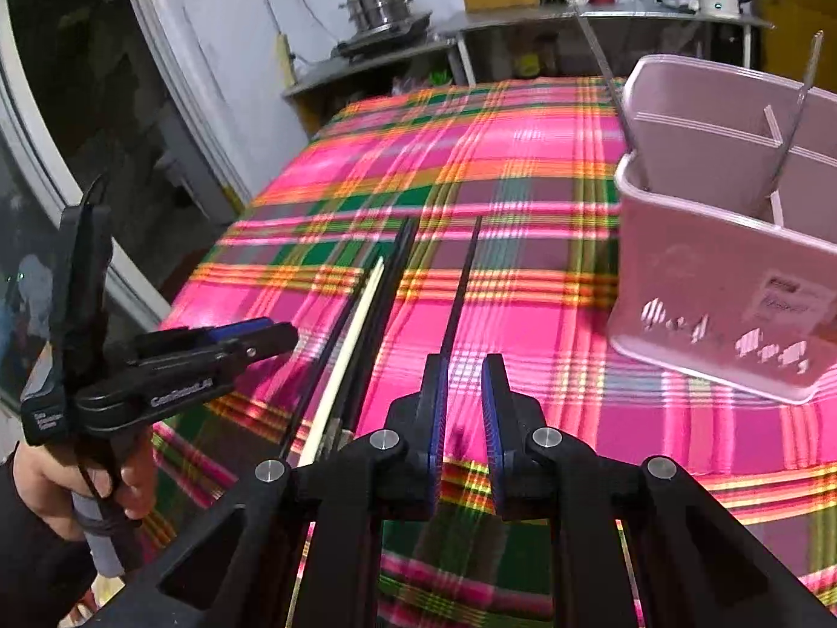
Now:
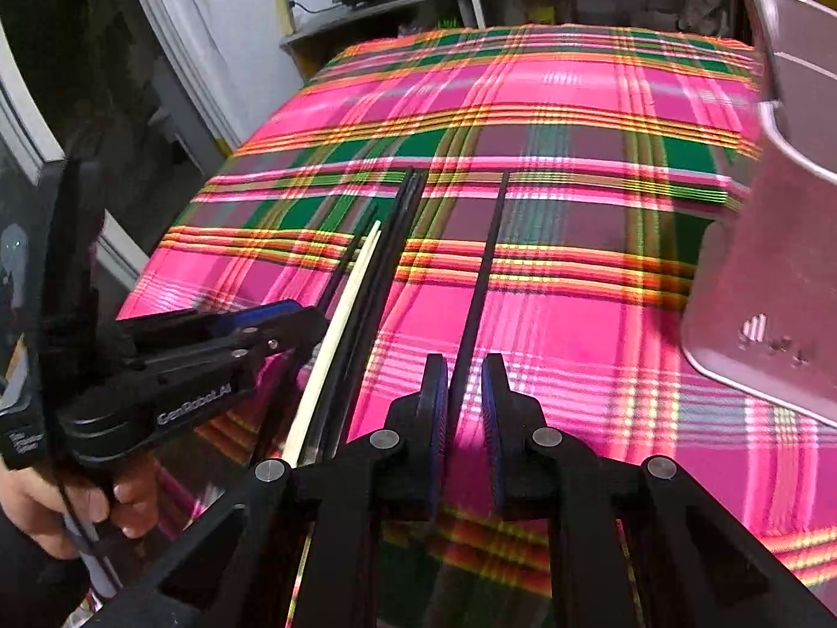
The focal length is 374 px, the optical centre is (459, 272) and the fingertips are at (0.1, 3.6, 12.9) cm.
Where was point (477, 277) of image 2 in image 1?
[455, 296]
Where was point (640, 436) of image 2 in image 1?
[572, 398]
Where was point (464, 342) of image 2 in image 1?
[444, 343]
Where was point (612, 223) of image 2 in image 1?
[559, 250]
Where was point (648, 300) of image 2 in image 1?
[582, 304]
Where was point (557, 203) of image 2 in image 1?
[517, 238]
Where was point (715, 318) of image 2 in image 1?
[624, 310]
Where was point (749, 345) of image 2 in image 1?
[652, 327]
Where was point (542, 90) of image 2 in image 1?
[512, 146]
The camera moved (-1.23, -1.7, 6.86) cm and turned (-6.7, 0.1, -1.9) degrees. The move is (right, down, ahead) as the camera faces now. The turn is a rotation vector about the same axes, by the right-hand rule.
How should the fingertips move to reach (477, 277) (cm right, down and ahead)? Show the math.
Match in image 1: (455, 296)
Lens distortion: small
Corrected for the turn = (455, 296) rotated by (6.7, -0.1, 1.9) degrees = (454, 252)
Parallax in y = 252 − 277 = -25 px
Pixels from centre = 252 − 272 = -20 px
Depth = (focal length × move down − pixels from centre × move ahead) ÷ parallax = (374 × (-1.7) − (-20) × 6.86) ÷ (-25) = (-635.8 − (-137.2)) ÷ (-25) = -498.6 ÷ (-25) = 19.9 cm
Right of the camera = (x − centre x) × depth ÷ focal length = (477 − 459) × 19.9 ÷ 374 = 1.0 cm
Down from the camera = (y − centre y) × depth ÷ focal length = (277 − 272) × 19.9 ÷ 374 = 0.3 cm
From the fingertips = (right, down, depth) − fingertips = (1.0, 0.3, 19.9) − (0.1, 3.6, 12.9) = (0.9, -3.3, 7.0) cm
If I closed now, would that point be between the fingertips? no
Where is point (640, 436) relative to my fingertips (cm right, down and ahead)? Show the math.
Match in image 1: (572, 398)
Lens distortion: too large to triangulate
Depth by eye ≈ 12.5 cm
Right of the camera ≈ 7.1 cm
Down from the camera ≈ 6.5 cm
From the fingertips = (right, down, depth) − fingertips = (7.1, 6.5, 12.5) − (0.1, 3.6, 12.9) = (7.0, 2.9, -0.4) cm
If I closed now, would that point be between the fingertips? no
